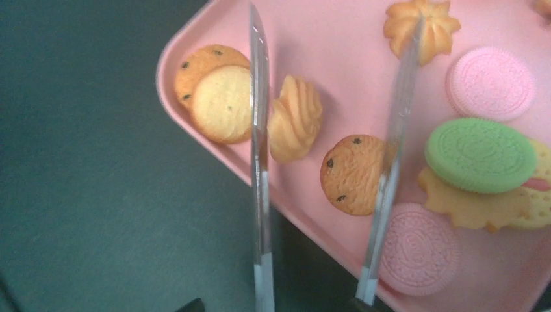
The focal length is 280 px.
- How far is the orange cookie at 351,166 from where the picture was taken? No need to be exact.
- about 14 centimeters
- For a 10 centimeters opening, is the pale pink cookie at 490,84 narrow enough? Return a boolean.
- true
- the orange cookie at 351,166 broader than 1.7 centimeters
Return a boolean.
- true
